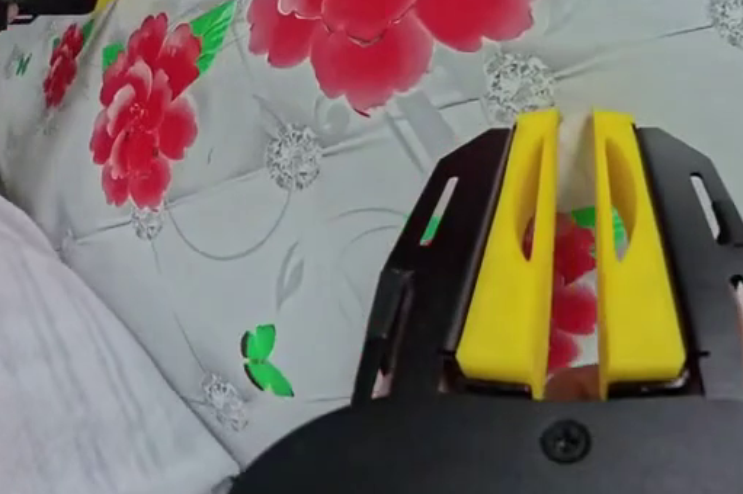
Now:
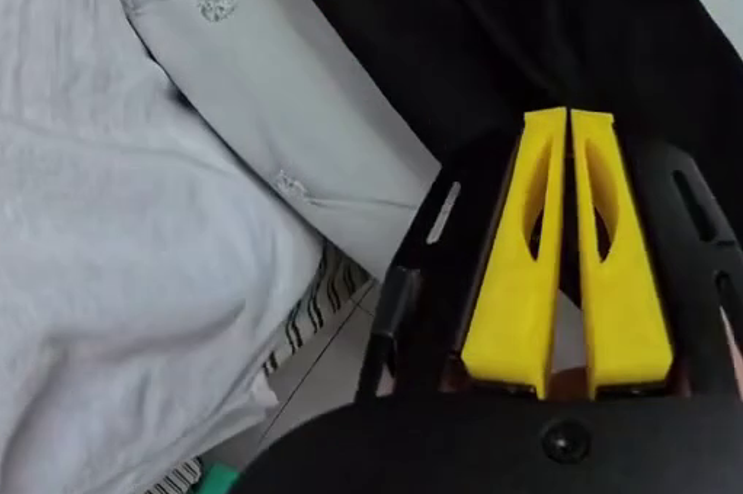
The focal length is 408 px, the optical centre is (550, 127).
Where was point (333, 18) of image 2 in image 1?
hidden
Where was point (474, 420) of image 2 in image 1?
on the gripper
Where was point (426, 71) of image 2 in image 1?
hidden
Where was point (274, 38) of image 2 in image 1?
hidden
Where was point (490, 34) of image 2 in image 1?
hidden
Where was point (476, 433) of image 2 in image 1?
on the gripper
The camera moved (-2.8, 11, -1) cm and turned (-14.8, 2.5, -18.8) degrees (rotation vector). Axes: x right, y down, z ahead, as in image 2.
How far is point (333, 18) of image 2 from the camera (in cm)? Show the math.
Same point in image 1: hidden, so can't triangulate
Depth by eye ≈ 16.5 cm
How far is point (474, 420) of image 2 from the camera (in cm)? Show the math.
Same point in image 1: it moves with the camera, so can't triangulate
Depth by eye ≈ 4.7 cm
